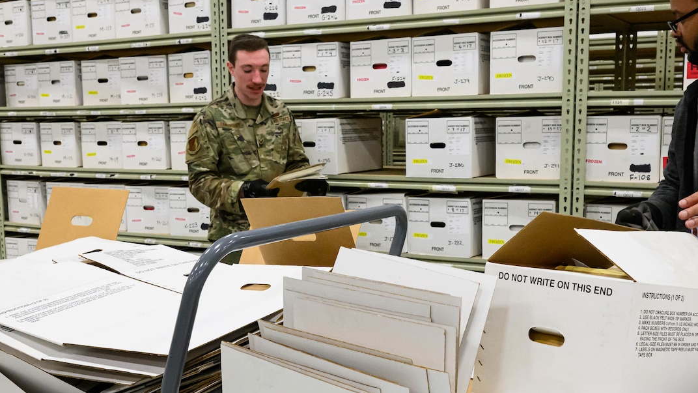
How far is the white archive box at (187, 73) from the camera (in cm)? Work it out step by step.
Edges: (189, 52), (189, 102)
True span ≈ 27.6 cm
Apparent span = 102 - 52 = 50 px
Focal length ≈ 710 px
Depth = focal length · true span / apparent span = 710 · 27.6 / 50 = 391.9 cm
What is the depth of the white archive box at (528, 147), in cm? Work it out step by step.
Edges: (495, 147), (560, 147)
True span ≈ 28.5 cm
Apparent span = 560 - 495 = 65 px
Depth = focal length · true span / apparent span = 710 · 28.5 / 65 = 311.3 cm
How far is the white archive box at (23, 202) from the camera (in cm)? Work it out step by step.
Edges: (26, 180), (26, 224)
True span ≈ 28.6 cm
Apparent span = 224 - 180 = 44 px
Depth = focal length · true span / apparent span = 710 · 28.6 / 44 = 461.5 cm
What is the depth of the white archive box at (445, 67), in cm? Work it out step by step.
Edges: (411, 64), (488, 65)
True span ≈ 34.9 cm
Apparent span = √((488 - 411)² + (65 - 64)²) = 77 px
Depth = focal length · true span / apparent span = 710 · 34.9 / 77 = 321.8 cm
